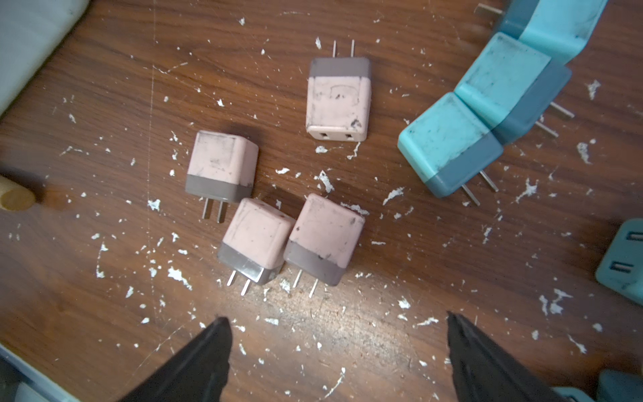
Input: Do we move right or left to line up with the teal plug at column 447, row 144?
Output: It's right for the teal plug at column 447, row 144.
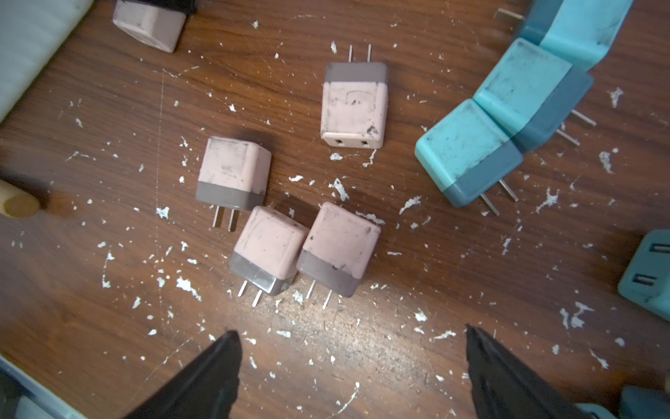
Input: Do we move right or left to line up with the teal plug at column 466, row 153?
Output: It's right for the teal plug at column 466, row 153.
